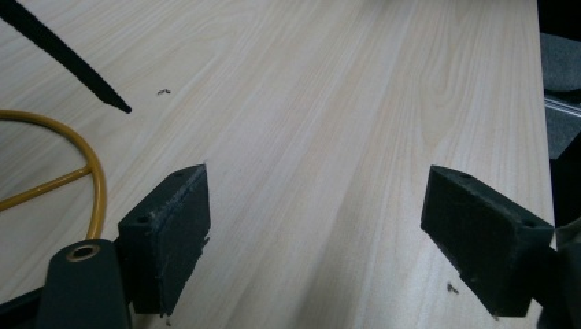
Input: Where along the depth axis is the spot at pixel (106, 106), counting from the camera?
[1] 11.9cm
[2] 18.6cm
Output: 2
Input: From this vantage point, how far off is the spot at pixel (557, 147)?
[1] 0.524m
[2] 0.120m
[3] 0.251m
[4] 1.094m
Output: 4
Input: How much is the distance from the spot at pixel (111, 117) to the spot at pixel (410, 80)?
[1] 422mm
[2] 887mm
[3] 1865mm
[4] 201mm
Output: 4
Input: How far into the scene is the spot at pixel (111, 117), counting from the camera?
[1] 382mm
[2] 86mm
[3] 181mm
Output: 3
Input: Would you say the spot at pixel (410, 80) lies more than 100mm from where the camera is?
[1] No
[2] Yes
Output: 2
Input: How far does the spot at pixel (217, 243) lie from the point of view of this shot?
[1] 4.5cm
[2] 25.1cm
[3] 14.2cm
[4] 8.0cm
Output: 3
